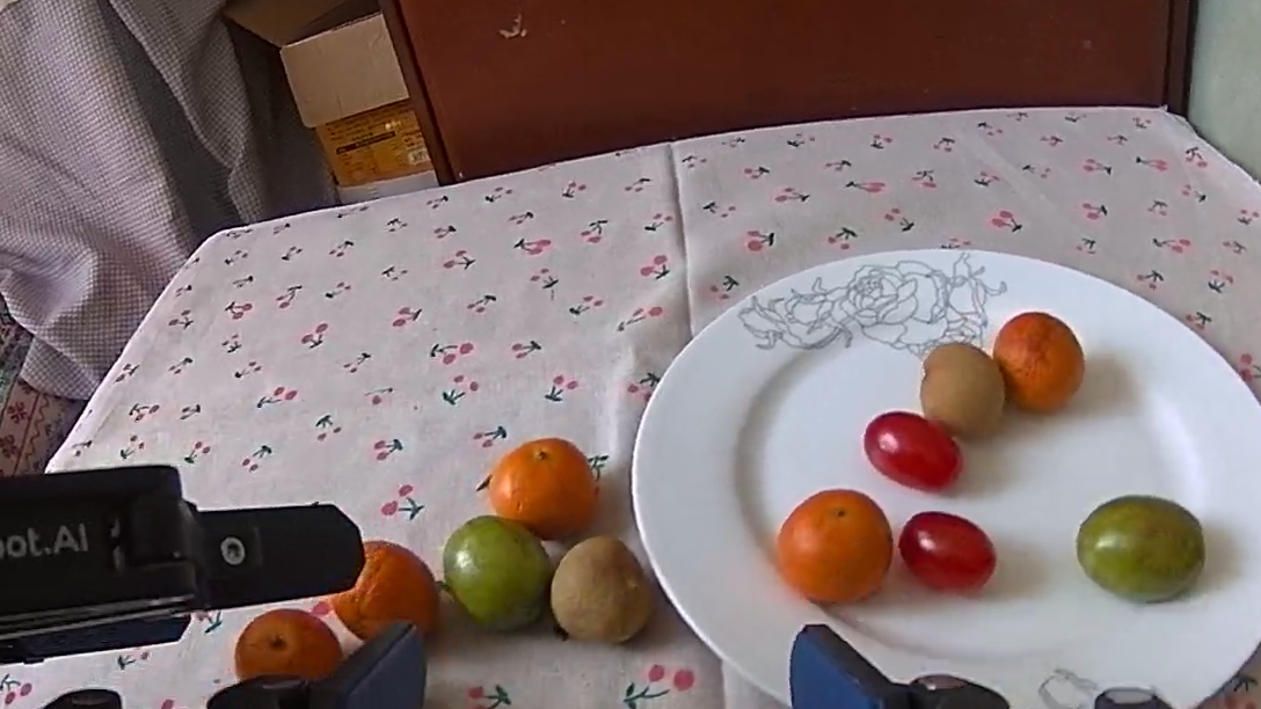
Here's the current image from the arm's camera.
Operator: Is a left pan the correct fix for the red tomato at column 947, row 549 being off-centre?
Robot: no
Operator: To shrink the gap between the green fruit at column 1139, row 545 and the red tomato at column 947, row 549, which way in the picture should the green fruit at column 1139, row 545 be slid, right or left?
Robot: left
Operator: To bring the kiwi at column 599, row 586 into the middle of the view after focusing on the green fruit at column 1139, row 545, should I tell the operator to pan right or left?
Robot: left
